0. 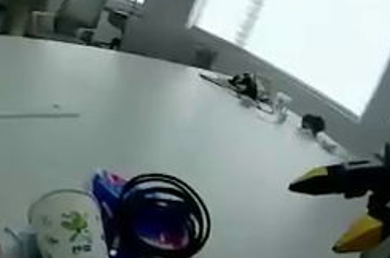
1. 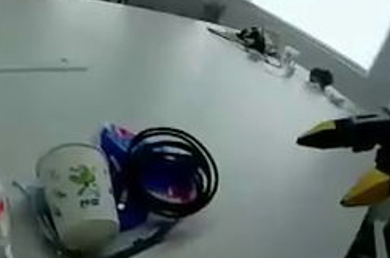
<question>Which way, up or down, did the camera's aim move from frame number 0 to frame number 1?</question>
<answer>down</answer>
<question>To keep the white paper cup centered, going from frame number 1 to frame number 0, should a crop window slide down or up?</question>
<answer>down</answer>
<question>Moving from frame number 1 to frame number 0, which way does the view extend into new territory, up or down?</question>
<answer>up</answer>
